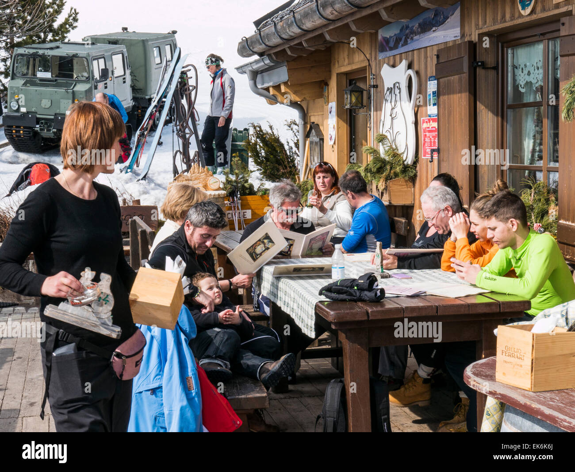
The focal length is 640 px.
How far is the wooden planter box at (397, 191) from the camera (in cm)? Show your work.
Edge pixels: (381, 197), (413, 197)
Real size ≈ 36.9 cm
Size in pixels = 413 − 381 = 32 px
Depth = focal length × real size / size in pixels = 640 × 36.9 / 32 = 738.0 cm
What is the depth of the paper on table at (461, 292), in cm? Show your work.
Edge pixels: (426, 291), (488, 291)
Real size ≈ 32.4 cm
Size in pixels = 488 − 426 = 62 px
Depth = focal length × real size / size in pixels = 640 × 32.4 / 62 = 334.5 cm
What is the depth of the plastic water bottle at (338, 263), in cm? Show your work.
Edge pixels: (338, 244), (338, 279)
Real size ≈ 21.1 cm
Size in pixels = 279 − 244 = 35 px
Depth = focal length × real size / size in pixels = 640 × 21.1 / 35 = 385.8 cm
